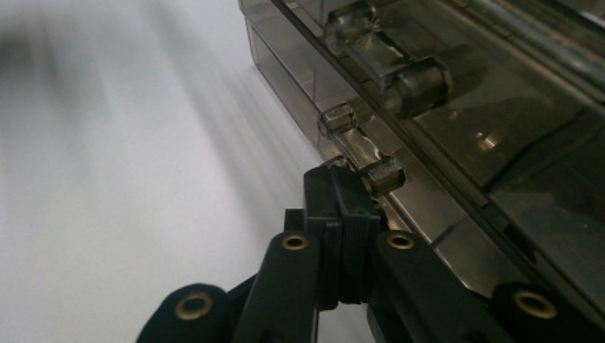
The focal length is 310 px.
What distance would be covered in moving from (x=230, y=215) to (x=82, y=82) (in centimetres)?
14.4

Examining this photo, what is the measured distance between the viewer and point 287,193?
152 mm

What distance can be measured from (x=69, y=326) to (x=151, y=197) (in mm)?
61

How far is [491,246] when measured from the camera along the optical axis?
0.067m

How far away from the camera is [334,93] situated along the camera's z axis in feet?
0.339

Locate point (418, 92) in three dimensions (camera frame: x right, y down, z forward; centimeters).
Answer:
(2.4, -1.6, 6.4)

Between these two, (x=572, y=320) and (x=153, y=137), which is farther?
(x=153, y=137)

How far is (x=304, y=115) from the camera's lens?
15.5 cm

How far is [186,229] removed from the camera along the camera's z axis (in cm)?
14.5

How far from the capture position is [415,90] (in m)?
0.064

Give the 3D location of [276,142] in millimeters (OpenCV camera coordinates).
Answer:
(-14, -16, 169)

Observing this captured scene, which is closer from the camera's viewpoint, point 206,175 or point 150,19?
point 206,175

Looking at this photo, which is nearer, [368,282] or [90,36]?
[368,282]

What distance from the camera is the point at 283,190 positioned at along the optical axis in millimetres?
153

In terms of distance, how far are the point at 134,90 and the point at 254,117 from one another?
0.082m

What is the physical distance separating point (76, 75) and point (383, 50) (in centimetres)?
21.5

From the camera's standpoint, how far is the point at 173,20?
0.231 m

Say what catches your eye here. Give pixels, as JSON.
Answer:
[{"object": "clear drawer handle", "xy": [361, 153]}]
